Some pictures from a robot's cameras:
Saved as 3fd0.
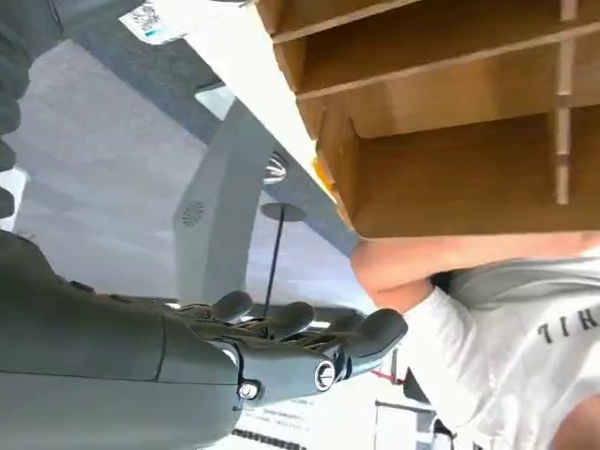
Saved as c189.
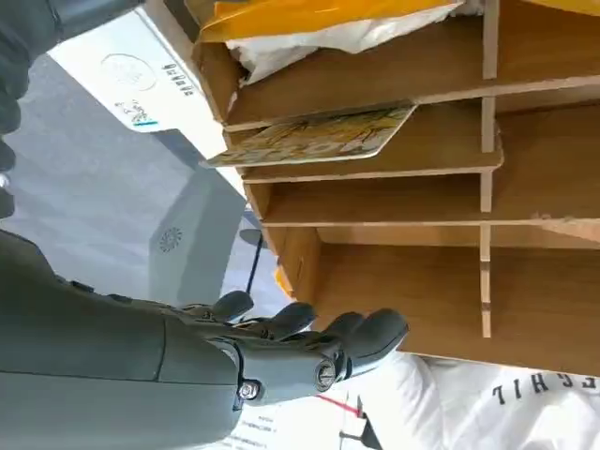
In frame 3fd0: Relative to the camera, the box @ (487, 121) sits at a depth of 0.21 m.
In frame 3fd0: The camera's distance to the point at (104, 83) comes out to 1.59 m.
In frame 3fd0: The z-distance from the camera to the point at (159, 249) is 3.97 m.
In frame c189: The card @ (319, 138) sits 0.12 m from the camera.
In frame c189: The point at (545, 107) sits 0.17 m from the camera.
